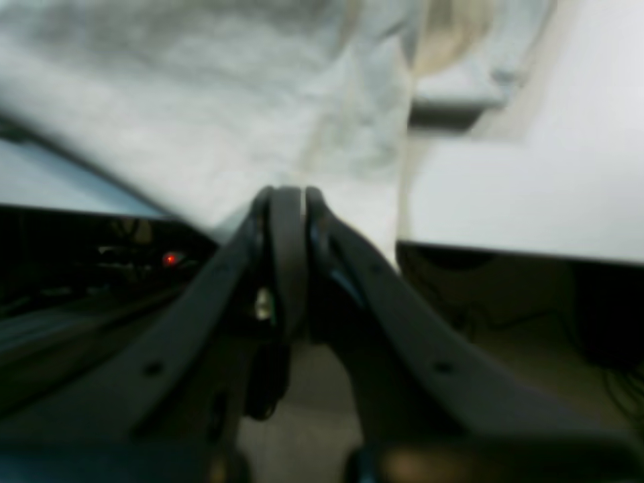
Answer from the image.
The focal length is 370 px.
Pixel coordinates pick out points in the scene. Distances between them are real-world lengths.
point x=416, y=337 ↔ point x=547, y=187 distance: 0.085 meters.
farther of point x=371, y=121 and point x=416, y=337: Point x=371, y=121.
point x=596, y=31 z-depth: 0.113 meters.
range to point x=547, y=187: 0.120 meters.
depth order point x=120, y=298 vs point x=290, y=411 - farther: Point x=290, y=411.
